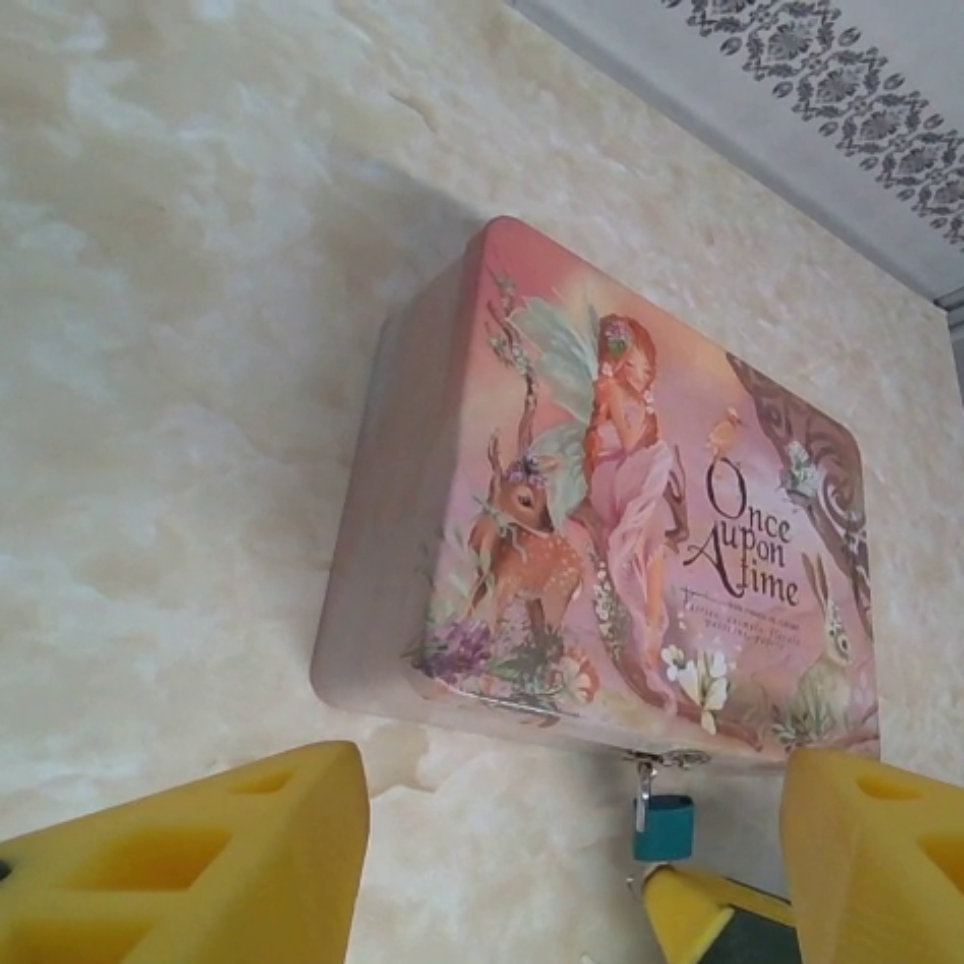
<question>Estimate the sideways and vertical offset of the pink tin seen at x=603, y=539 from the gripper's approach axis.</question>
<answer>Go 1.0 cm right and 6.9 cm down.</answer>
